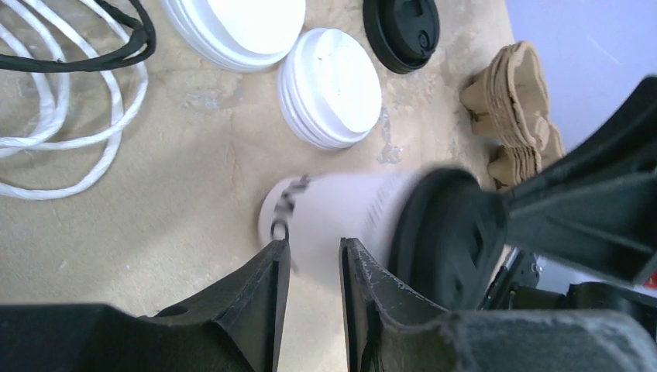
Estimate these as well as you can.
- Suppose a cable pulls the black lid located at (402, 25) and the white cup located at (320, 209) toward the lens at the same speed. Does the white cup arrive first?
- Yes.
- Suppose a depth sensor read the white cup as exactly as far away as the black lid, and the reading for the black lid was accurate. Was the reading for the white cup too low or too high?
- Too high.
